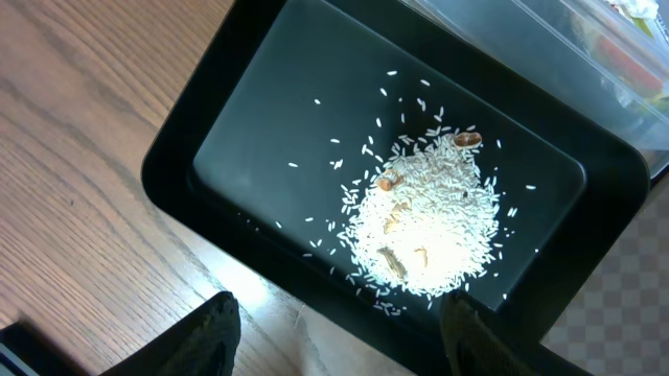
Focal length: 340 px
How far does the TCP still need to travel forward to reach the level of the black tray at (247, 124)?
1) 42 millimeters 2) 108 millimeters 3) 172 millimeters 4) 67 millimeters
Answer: 3
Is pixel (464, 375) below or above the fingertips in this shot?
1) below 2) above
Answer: 1
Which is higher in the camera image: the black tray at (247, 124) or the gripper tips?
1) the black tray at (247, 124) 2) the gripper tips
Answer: 1
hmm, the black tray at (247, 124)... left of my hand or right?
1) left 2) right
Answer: 1
